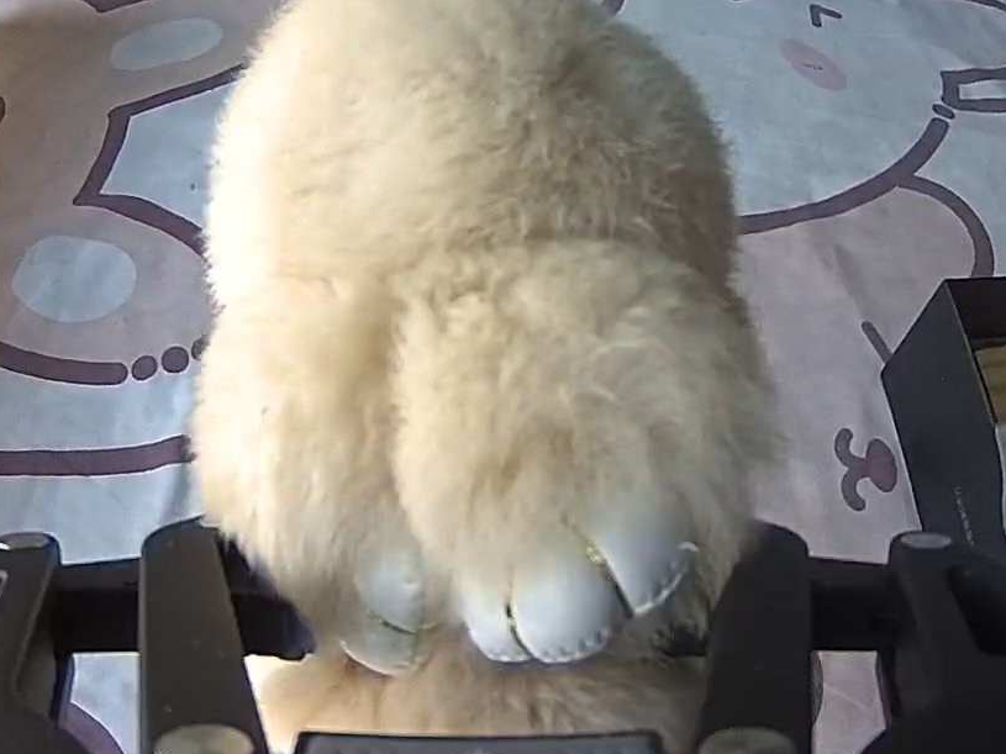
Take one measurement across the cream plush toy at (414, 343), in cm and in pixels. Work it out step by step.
Physical size ~ 6.6 cm
Edge pixels: (209, 342), (758, 347)
Apparent size = sqrt((758 - 209)**2 + (347 - 342)**2) = 549 px
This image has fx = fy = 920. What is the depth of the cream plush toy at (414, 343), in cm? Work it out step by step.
Distance = focal length * physical size / apparent size = 920 * 6.6 / 549 = 11.1 cm
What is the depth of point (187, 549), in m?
0.097
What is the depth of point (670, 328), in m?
0.096
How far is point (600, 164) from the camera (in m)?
0.112
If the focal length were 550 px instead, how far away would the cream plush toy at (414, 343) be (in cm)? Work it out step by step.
Distance = focal length * physical size / apparent size = 550 * 6.6 / 549 = 6.6 cm
